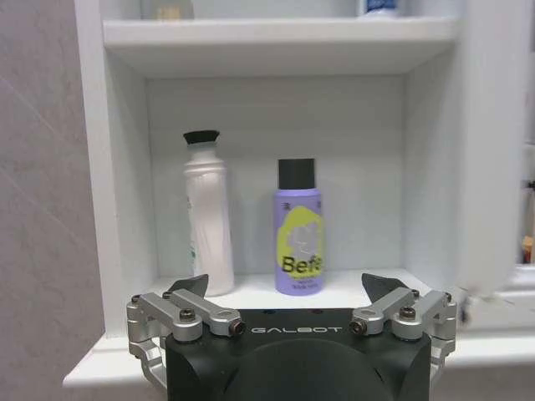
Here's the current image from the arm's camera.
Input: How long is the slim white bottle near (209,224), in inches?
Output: Best guess, 5.7 inches.
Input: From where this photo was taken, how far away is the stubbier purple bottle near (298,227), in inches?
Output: Roughly 11.3 inches.
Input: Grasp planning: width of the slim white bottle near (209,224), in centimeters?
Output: About 3.5 centimeters, judging by the image.
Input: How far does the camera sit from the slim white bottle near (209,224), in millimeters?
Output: Close to 289 millimeters.
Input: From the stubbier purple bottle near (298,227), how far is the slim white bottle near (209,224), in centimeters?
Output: I'd say 7.8 centimeters.
